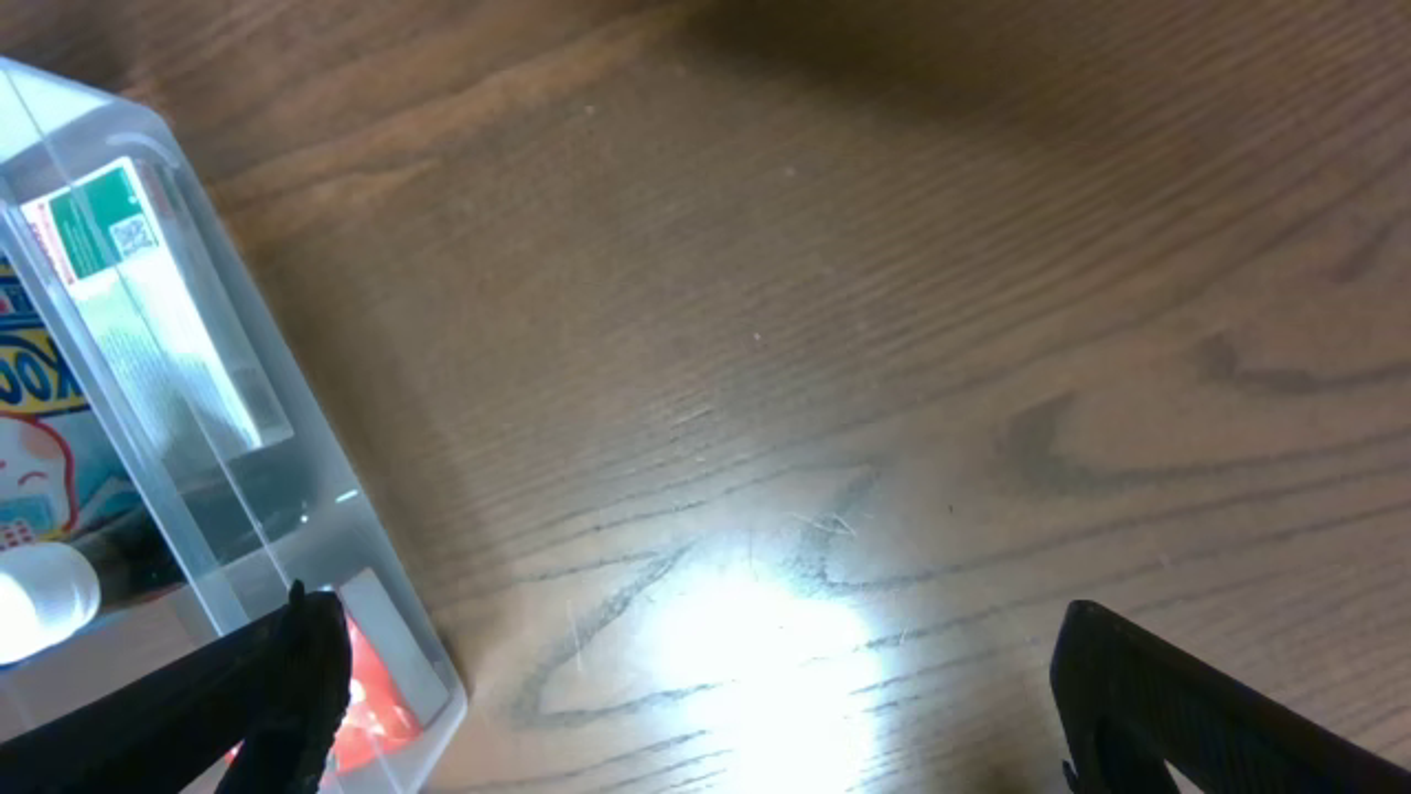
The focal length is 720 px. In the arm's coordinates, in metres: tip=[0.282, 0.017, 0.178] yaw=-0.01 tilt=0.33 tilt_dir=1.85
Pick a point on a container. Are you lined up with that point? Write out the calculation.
Container: pixel (128, 272)
Going straight down, the gripper lands at: (748, 430)
Offset right in the image ≈ -0.235 m
Offset up in the image ≈ 0.060 m
Image right, in the arm's axes = (cos(yaw), sin(yaw)) = (cos(-0.01), sin(-0.01)) = (1.000, -0.010)
Image up, in the arm's axes = (-sin(yaw), cos(yaw)) = (0.010, 1.000)
Move = offset right × image right + offset up × image up = -0.235 × (1.000, -0.010) + 0.060 × (0.010, 1.000) = (-0.234, 0.062) m
New position = tip + move = (0.282, 0.017) + (-0.234, 0.062) = (0.048, 0.079) m
Distance to move = √((-0.234)² + 0.062²) = 0.242 m
Lined up (within 0.02 m)? 0.242 ≥ 0.02, so no
